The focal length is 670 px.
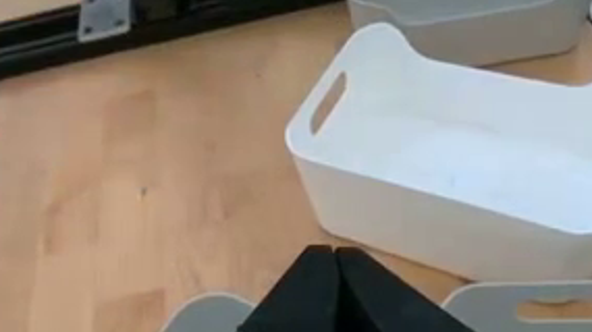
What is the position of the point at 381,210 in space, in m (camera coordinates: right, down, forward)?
(0.050, 0.026, 0.400)

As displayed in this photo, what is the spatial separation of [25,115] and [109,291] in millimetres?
227

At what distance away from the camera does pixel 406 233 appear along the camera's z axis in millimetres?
407

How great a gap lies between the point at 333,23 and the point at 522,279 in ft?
1.045

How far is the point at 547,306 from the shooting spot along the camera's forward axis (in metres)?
0.368

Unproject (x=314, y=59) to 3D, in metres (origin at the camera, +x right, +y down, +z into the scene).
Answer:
(0.016, -0.093, 0.589)

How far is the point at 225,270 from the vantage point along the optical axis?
1.468 ft

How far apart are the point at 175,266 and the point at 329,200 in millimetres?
118

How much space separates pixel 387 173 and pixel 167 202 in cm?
16.3

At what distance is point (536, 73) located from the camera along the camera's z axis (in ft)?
1.760

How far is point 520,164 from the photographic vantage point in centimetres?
46.7

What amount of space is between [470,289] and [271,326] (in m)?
0.261

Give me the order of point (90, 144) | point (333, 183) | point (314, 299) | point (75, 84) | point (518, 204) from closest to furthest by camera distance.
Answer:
point (314, 299), point (333, 183), point (518, 204), point (90, 144), point (75, 84)

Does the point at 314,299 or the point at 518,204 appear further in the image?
the point at 518,204

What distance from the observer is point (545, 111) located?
453 mm

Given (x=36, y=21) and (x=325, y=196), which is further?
(x=36, y=21)

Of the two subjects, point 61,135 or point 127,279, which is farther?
point 61,135

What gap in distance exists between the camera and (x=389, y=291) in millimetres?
88

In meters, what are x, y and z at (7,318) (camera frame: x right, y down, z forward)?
(-0.195, 0.103, 0.446)

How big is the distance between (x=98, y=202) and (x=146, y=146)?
6.3 centimetres

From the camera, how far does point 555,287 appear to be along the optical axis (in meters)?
0.319

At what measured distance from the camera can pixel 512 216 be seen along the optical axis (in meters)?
0.346

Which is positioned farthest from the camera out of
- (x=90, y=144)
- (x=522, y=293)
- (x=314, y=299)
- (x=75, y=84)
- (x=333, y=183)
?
(x=75, y=84)
